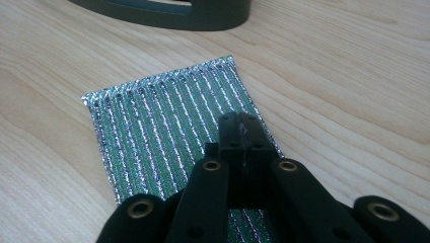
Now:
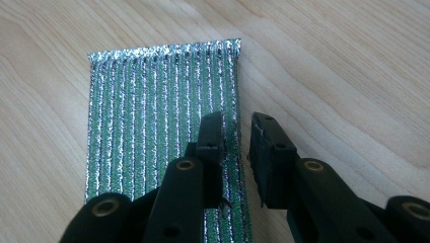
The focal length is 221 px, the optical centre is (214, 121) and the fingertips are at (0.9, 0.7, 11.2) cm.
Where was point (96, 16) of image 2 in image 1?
[98, 56]
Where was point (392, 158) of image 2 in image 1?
[402, 140]
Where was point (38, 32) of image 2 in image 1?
[31, 75]
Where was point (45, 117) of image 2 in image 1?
[43, 160]
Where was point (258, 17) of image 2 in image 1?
[252, 45]
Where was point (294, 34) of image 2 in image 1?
[286, 55]
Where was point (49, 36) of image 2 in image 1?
[45, 78]
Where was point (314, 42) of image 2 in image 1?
[303, 58]
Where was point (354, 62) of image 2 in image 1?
[339, 70]
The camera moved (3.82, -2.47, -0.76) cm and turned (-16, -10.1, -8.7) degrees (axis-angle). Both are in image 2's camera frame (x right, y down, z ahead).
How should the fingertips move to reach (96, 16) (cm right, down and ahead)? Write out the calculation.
Same point in image 1: (98, 56)
Lens distortion: small
Without the rotation = (98, 56) rotated by (16, 10.1, 8.7) degrees = (148, -27)
Disparity in x = 148 - 96 = 52 px
Pixels from centre = 148 - 214 = -66 px
Depth = (focal length × move right - pixels from centre × move ahead) / disparity = (221 × 3.82 - (-66) × (-0.76)) / 52 = (844.22 - 50.16) / 52 = 794.06 / 52 = 15.3 cm
Right of the camera = (x - centre x) × depth / focal length = (96 - 214) × 15.3 / 221 = -8.2 cm
Down from the camera = (y - centre y) × depth / focal length = (16 - 121) × 15.3 / 221 = -7.3 cm
From the fingertips = (right, down, depth) - fingertips = (-8.2, -7.3, 15.3) - (0.9, 0.7, 11.2) = (-9.1, -8.0, 4.1) cm
Between the fingers? no
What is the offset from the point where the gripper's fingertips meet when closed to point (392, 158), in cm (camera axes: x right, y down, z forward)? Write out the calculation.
Same point in image 1: (402, 140)
Lens distortion: small
Without the rotation = (402, 140) rotated by (16, 10.1, 8.7) degrees = (479, 113)
Disparity in x = 479 - 392 = 87 px
Pixels from centre = 479 - 214 = 265 px
Depth = (focal length × move right - pixels from centre × move ahead) / disparity = (221 × 3.82 - 265 × (-0.76)) / 87 = (844.22 - (-201.4)) / 87 = 1045.62 / 87 = 12.0 cm
Right of the camera = (x - centre x) × depth / focal length = (392 - 214) × 12.0 / 221 = 9.7 cm
Down from the camera = (y - centre y) × depth / focal length = (158 - 121) × 12.0 / 221 = 2.0 cm
From the fingertips = (right, down, depth) - fingertips = (9.7, 2.0, 12.0) - (0.9, 0.7, 11.2) = (8.8, 1.3, 0.8) cm
Between the fingers? no
